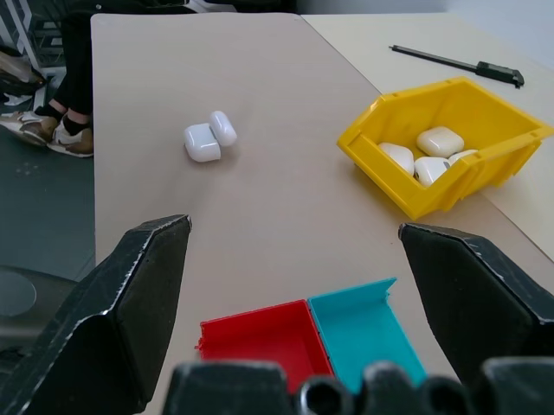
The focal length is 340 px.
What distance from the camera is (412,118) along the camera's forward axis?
0.376 m

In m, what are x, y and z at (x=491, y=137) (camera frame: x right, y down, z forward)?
(0.240, -0.075, 0.373)

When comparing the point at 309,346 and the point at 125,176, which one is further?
the point at 125,176

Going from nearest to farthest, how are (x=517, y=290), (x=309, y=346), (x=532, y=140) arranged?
(x=517, y=290) < (x=309, y=346) < (x=532, y=140)

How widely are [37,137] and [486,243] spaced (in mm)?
1513

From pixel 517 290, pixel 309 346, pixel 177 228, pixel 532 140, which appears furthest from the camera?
pixel 532 140

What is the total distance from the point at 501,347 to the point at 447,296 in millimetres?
16

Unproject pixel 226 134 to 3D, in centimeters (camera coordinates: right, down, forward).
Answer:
(-4.6, -7.2, 34.7)

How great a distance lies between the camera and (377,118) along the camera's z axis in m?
0.347

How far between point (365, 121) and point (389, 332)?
20.1 cm

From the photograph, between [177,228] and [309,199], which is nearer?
[177,228]

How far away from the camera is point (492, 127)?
37.1cm

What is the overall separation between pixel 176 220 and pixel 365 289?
179mm

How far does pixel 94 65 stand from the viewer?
0.481 meters

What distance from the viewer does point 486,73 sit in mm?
576

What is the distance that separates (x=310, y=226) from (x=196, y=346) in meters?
0.149

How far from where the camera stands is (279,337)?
0.749 ft

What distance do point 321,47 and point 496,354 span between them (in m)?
0.626

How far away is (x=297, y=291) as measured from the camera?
0.267m

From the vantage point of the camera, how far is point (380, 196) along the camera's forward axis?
1.148ft

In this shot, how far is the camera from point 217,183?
344 millimetres

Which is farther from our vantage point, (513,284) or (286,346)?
(286,346)

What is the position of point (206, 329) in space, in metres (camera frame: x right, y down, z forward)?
(-0.039, 0.074, 0.204)
